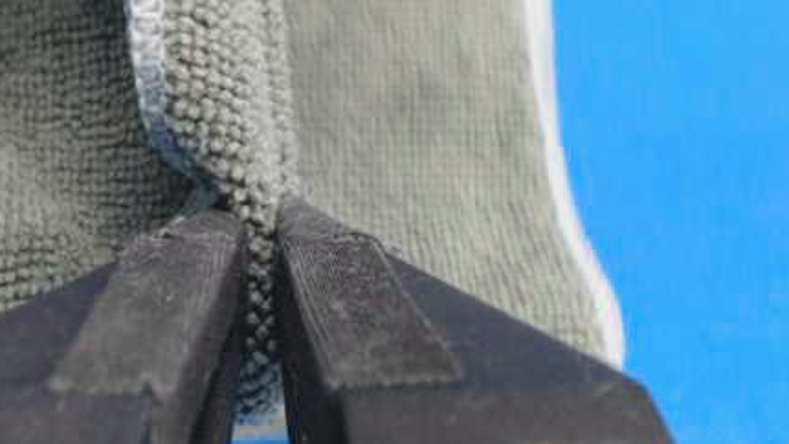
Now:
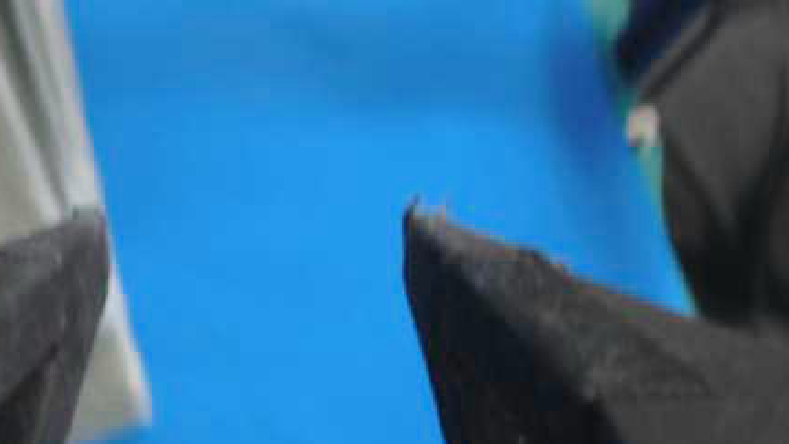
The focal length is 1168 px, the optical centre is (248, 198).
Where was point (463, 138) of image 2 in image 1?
out of view
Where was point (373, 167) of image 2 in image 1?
out of view
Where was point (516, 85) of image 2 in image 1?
out of view
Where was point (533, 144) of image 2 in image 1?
out of view
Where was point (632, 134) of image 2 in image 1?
out of view
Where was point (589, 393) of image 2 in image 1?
on the gripper
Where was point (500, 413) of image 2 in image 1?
on the gripper
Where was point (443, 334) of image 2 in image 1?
on the gripper
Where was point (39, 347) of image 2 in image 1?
on the gripper
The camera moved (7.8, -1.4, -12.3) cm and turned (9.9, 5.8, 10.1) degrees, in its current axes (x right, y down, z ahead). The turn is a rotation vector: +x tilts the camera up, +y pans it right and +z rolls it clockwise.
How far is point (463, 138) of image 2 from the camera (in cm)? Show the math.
Same point in image 1: out of view, so can't triangulate
Estimated depth ~ 39.8 cm
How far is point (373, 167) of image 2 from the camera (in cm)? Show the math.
Same point in image 1: out of view, so can't triangulate
Estimated depth ~ 38.7 cm
